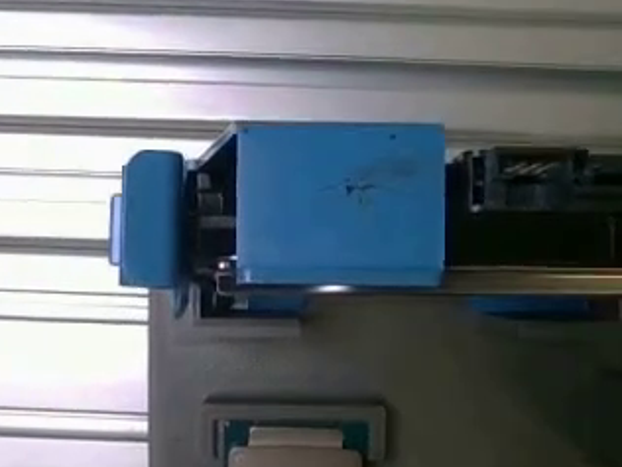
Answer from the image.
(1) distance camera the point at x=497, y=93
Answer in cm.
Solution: 26.5 centimeters
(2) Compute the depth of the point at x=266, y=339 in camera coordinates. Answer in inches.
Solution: 9.8 inches
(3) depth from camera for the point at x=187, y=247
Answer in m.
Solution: 0.097 meters
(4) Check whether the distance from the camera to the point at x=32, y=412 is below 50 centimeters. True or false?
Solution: True
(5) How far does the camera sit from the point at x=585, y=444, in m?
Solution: 0.254 meters
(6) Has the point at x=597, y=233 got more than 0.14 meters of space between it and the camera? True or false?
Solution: False
